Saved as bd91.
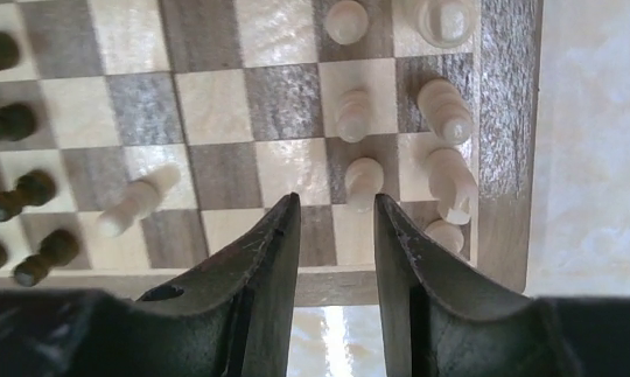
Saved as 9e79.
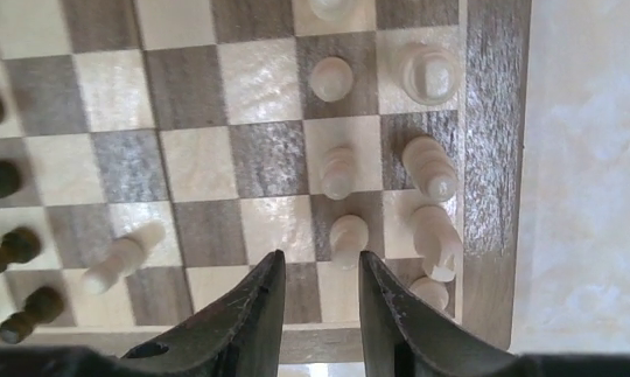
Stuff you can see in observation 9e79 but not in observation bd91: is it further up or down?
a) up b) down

a)

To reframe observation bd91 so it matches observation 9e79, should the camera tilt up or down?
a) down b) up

b)

